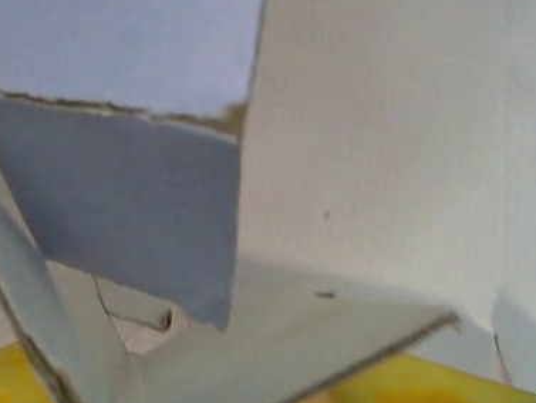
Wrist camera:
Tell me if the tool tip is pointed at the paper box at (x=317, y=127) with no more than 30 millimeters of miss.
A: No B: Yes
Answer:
A
